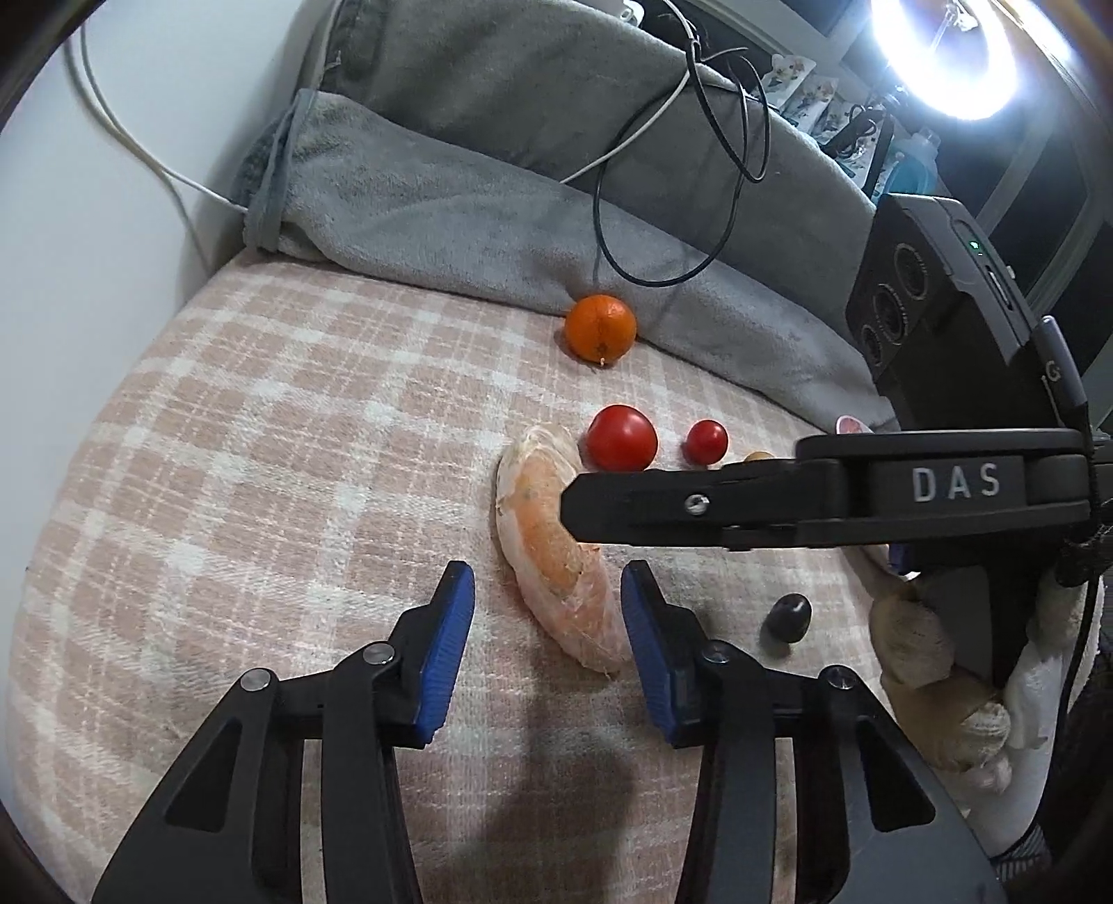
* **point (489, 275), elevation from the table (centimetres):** 1.7
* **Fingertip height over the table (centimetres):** 2.1
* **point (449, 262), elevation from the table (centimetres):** 1.8
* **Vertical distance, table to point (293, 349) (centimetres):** 0.0
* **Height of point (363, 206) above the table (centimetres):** 3.7
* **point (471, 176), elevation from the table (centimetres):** 6.1
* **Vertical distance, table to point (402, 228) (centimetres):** 2.9
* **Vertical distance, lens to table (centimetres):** 13.5
